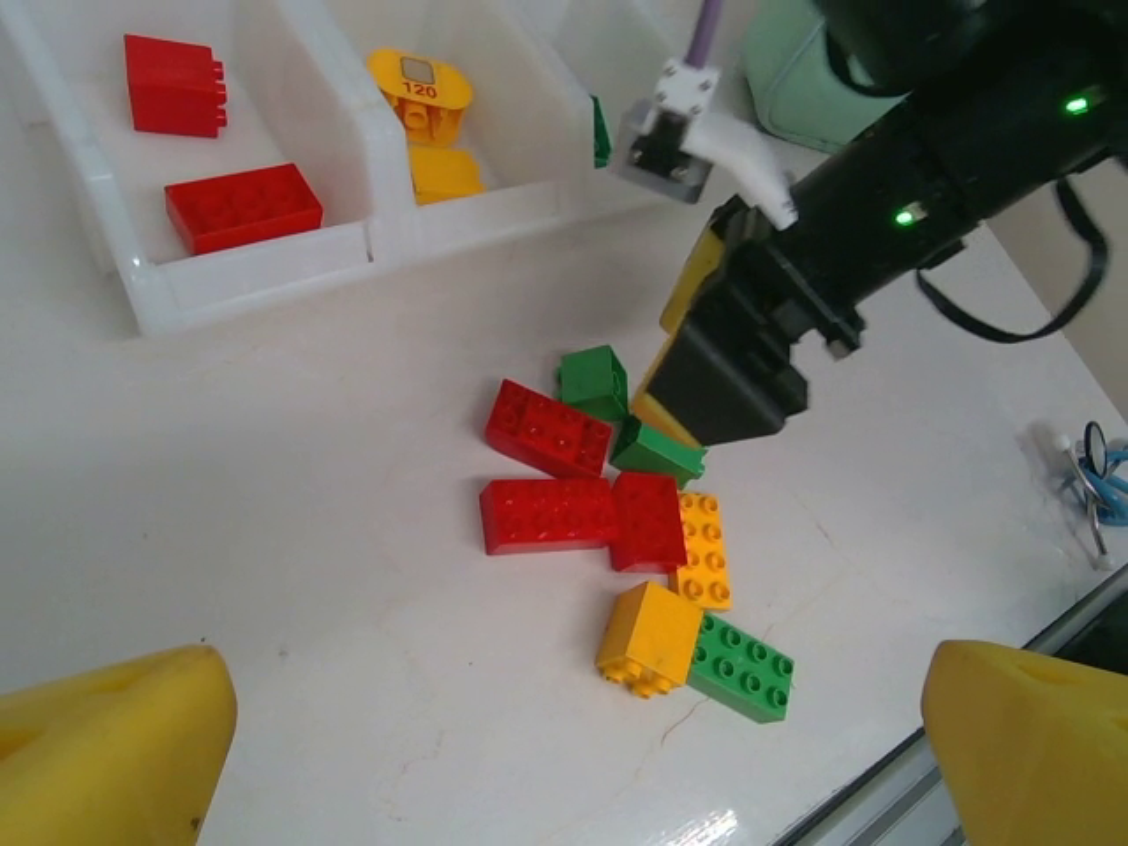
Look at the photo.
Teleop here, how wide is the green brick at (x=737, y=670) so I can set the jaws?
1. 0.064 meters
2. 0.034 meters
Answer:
2
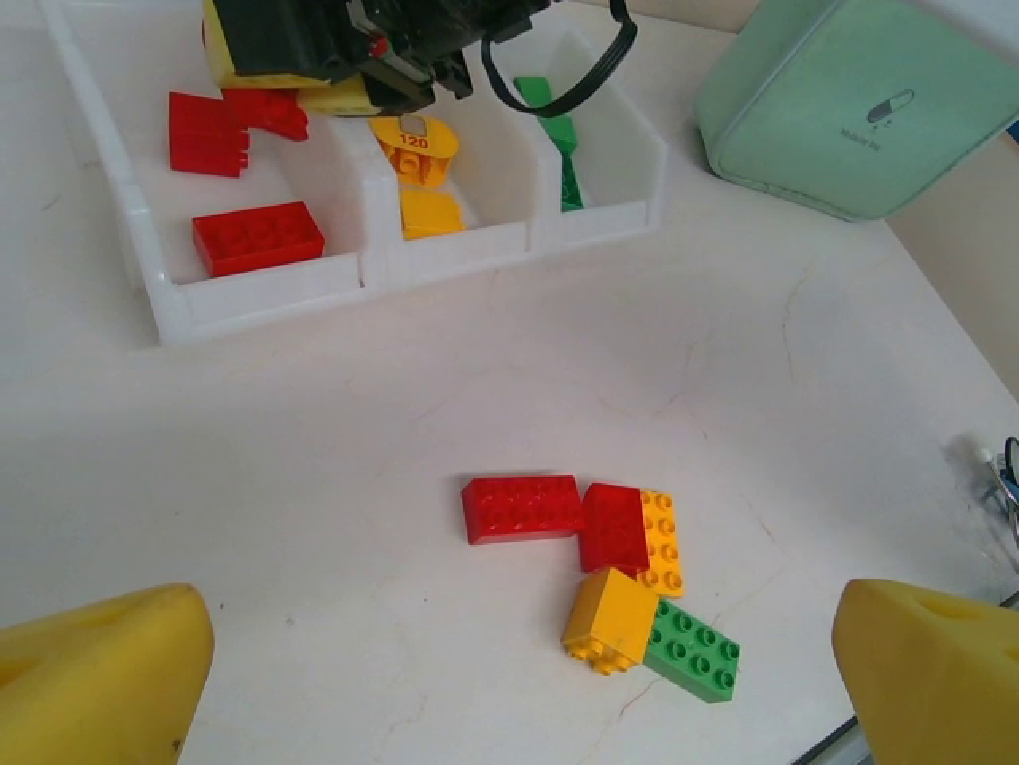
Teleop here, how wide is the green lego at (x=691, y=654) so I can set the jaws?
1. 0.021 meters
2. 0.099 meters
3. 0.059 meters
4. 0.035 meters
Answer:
4
